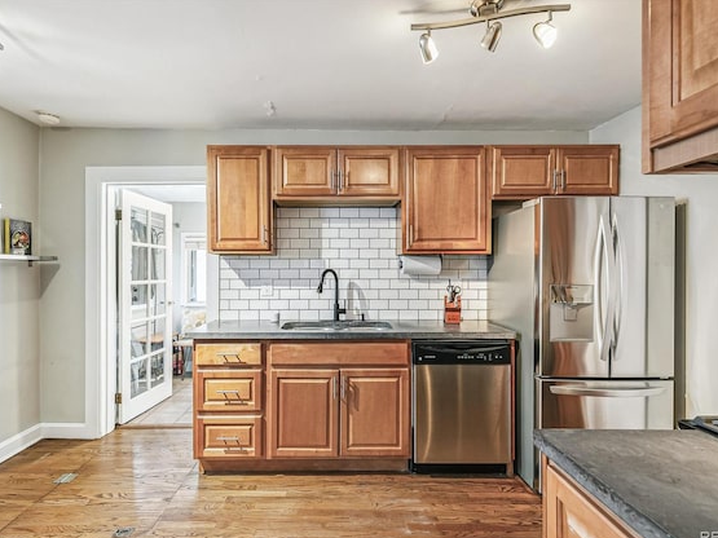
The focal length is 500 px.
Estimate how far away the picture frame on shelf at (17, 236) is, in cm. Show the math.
Endpoints: (18, 219), (18, 255)
True size: about 25.1 cm
Size in pixels = 255 - 219 = 36 px
Depth = focal length * true size / size in pixels = 500 * 25.1 / 36 = 348.6 cm
